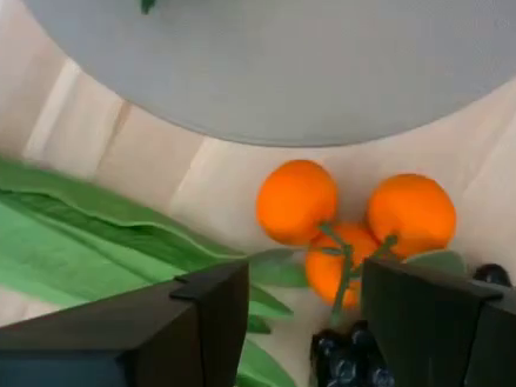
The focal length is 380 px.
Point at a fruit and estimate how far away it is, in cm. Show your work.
Pixel: (297, 198)
Edges: (266, 232), (327, 172)
Size in pixels = sqrt((327 - 266)**2 + (232 - 172)**2) = 86 px
Actual size ~ 4.3 cm
Depth = focal length * actual size / size in pixels = 380 * 4.3 / 86 = 19.0 cm
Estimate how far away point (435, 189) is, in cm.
19.0
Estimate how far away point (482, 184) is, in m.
0.227
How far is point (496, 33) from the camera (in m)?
0.219
